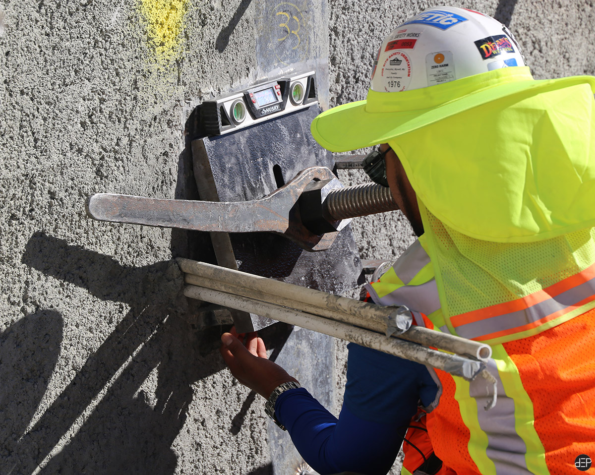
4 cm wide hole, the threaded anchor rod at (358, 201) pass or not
No.
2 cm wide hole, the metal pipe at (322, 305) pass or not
No.
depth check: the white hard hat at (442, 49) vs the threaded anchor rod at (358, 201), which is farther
The threaded anchor rod.
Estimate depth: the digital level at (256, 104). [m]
1.717 m.
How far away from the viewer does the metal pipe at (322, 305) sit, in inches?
55.4 in.
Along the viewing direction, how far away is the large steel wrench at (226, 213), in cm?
155.9 cm.
